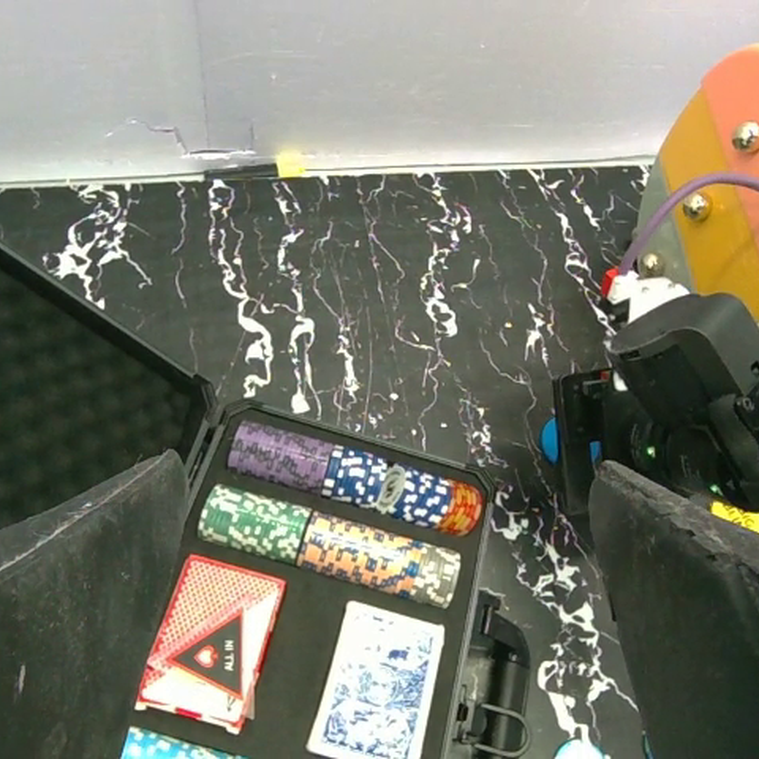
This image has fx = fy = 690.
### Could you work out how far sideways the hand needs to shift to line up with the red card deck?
11 cm to the left.

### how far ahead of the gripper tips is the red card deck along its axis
Approx. 5 cm.

